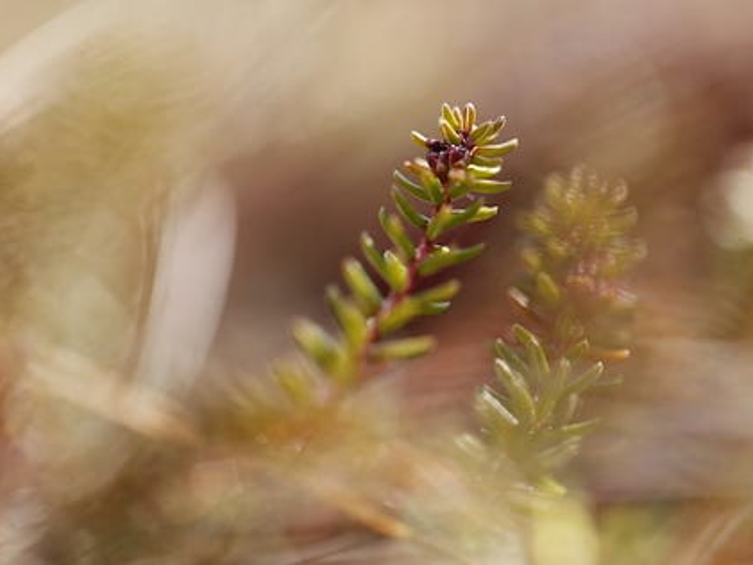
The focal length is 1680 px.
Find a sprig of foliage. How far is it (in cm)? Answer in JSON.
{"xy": [562, 322], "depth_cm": 13.2}
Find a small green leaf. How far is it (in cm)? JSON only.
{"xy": [448, 258], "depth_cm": 13.4}
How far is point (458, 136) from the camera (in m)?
0.128
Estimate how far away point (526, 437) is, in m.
0.131
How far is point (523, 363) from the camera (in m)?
0.130
